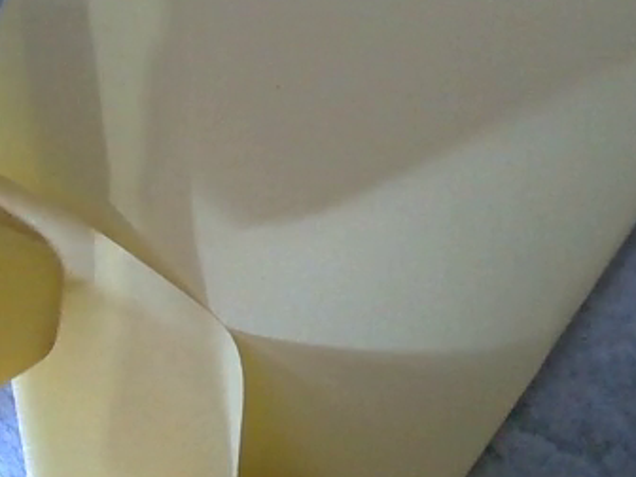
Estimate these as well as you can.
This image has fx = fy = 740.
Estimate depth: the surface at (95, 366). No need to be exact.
10 cm.
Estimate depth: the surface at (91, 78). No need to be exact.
10 cm.
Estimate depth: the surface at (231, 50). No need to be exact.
9 cm.
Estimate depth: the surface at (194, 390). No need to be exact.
10 cm.
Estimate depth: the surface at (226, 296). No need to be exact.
9 cm.
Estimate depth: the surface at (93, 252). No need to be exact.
10 cm.
